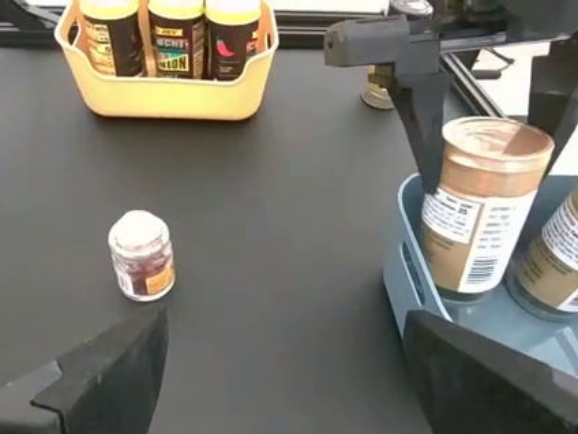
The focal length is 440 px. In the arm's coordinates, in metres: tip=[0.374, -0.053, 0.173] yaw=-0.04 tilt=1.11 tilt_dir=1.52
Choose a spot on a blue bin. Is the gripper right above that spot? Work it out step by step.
Blue bin: at (574, 347)
Spot straight below the gripper: below the image
Error right in the image ≈ 0.229 m
Error up in the image ≈ 0.101 m
Image right, in the arm's axes = (cos(yaw), sin(yaw)) = (cos(-0.04), sin(-0.04)) = (0.999, -0.040)
Image up, in the arm's axes = (-sin(yaw), cos(yaw)) = (0.040, 0.999)
Move = error right * image right + error up * image up = 0.229 * (0.999, -0.040) + 0.101 * (0.040, 0.999) = (0.233, 0.092) m
New position = tip + move = (0.374, -0.053) + (0.233, 0.092) = (0.607, 0.039) m
Length of the move = sqrt(0.233^2 + 0.092^2) = 0.251 m
Lined up (within 0.02 m)? 0.251 >= 0.02, so no
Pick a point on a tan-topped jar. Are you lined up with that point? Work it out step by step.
Tan-topped jar: at (476, 202)
Spot straight below the gripper: below the image
Error right in the image ≈ 0.122 m
Error up in the image ≈ 0.130 m
Image right, in the arm's axes = (cos(yaw), sin(yaw)) = (cos(-0.04), sin(-0.04)) = (0.999, -0.040)
Image up, in the arm's axes = (-sin(yaw), cos(yaw)) = (0.040, 0.999)
Move = error right * image right + error up * image up = 0.122 * (0.999, -0.040) + 0.130 * (0.040, 0.999) = (0.127, 0.125) m
New position = tip + move = (0.374, -0.053) + (0.127, 0.125) = (0.501, 0.072) m
Length of the move = sqrt(0.127^2 + 0.125^2) = 0.178 m
Lined up (within 0.02 m)? 0.178 >= 0.02, so no
